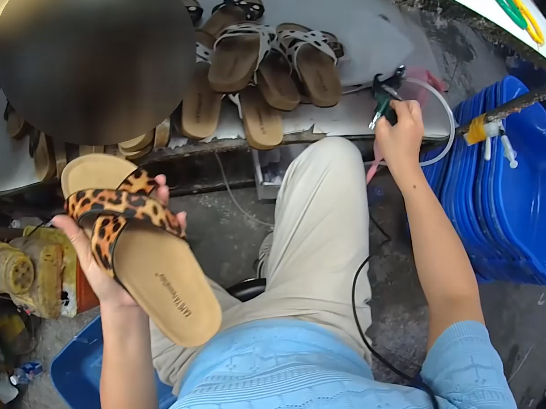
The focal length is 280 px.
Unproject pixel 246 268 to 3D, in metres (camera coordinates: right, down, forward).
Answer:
(-0.093, 0.225, 0.959)

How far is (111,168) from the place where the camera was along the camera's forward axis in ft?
0.835

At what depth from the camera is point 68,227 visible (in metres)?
0.206

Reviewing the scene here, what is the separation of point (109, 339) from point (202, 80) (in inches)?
17.89

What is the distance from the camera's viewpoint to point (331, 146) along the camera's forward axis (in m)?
0.502

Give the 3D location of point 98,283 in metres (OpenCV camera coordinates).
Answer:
(-0.176, 0.075, 0.228)

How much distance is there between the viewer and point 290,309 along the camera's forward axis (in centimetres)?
42.3

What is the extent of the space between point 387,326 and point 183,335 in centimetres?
100.1

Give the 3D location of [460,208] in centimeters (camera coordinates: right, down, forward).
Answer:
(50.3, -0.1, 61.8)

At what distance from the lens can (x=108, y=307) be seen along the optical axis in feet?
0.793

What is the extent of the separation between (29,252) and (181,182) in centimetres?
52.8

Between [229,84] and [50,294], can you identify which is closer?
[229,84]

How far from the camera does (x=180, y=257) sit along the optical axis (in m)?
0.268

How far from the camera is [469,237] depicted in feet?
2.025

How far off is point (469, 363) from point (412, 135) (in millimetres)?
312

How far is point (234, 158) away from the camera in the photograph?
90.2 centimetres

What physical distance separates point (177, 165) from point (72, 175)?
0.599 m

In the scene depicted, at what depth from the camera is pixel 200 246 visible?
94.0 cm

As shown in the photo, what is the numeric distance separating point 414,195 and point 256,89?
0.346m
